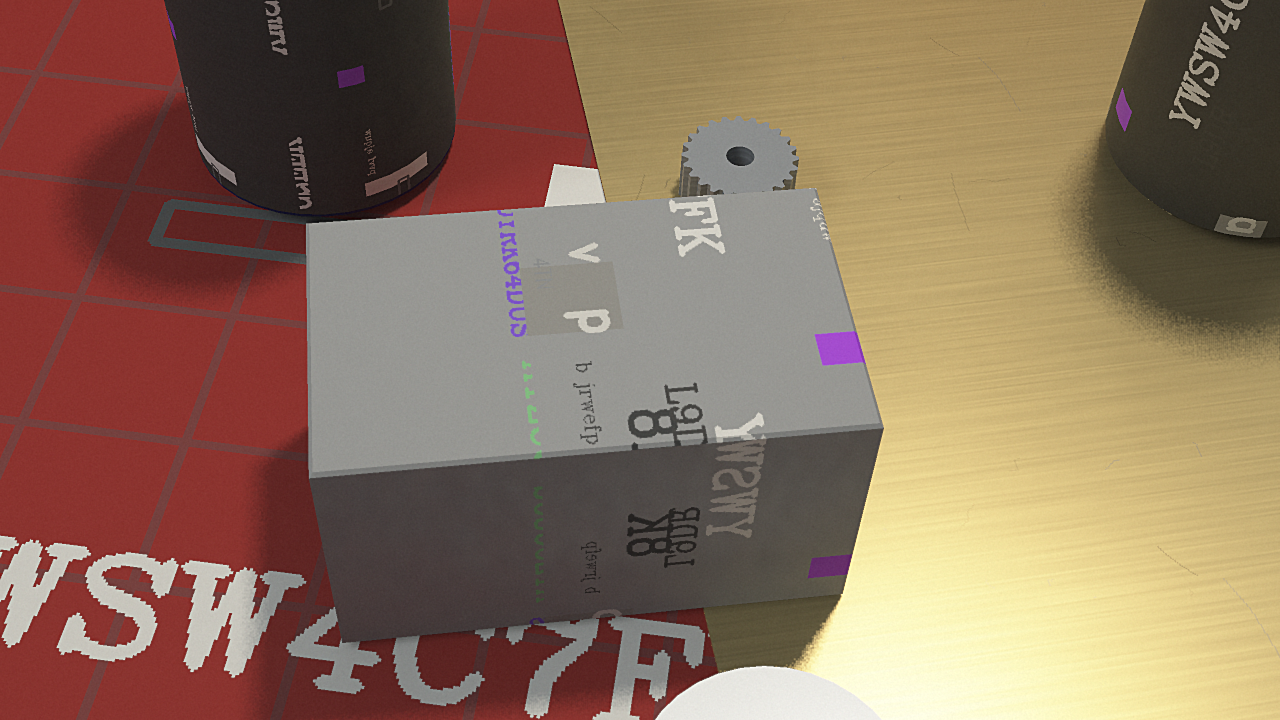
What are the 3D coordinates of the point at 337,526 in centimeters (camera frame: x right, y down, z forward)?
(-6.2, 3.4, 34.3)

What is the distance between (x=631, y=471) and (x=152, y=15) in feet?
0.868

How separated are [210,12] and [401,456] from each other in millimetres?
143

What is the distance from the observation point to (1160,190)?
1.532 feet

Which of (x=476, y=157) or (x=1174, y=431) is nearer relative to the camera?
(x=1174, y=431)

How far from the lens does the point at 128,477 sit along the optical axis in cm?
40.8

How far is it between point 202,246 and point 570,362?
0.154 m

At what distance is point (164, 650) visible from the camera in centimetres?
37.8

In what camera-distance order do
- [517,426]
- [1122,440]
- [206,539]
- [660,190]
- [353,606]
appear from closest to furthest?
[517,426] → [353,606] → [206,539] → [1122,440] → [660,190]

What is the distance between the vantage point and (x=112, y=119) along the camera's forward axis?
488mm

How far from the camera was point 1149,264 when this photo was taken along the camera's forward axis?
18.29 inches

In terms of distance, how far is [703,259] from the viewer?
0.369 metres

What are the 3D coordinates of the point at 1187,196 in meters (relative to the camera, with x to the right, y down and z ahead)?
(0.151, -0.045, 0.462)

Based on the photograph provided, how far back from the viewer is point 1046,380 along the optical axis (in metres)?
0.437

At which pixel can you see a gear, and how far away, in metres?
(737, 159), 0.470 metres

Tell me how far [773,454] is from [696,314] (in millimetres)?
36

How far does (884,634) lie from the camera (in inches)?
15.22

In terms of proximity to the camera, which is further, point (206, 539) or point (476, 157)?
point (476, 157)
